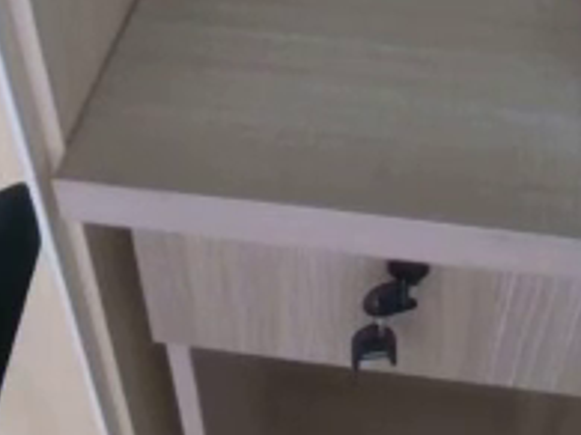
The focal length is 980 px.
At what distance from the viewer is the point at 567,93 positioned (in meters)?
0.50

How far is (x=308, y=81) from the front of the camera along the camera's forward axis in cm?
50.6

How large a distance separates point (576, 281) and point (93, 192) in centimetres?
23.1

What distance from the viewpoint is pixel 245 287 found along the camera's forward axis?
0.51 meters

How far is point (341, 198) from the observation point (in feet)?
1.48

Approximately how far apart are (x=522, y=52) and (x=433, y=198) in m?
0.12

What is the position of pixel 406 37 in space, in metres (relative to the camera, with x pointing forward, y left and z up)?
(0.528, -0.063, 0.095)

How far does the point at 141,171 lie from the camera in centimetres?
46.3

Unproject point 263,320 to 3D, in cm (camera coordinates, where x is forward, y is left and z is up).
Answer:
(52.5, 1.3, -5.6)

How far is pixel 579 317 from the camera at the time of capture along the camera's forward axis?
1.586 feet

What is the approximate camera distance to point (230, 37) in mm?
531

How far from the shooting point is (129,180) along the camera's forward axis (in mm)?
459

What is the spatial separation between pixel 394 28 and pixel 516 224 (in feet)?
0.49

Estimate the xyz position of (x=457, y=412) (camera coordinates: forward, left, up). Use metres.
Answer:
(0.977, -0.170, -0.199)

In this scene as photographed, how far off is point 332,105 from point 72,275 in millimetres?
161

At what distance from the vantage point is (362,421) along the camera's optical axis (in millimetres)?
971
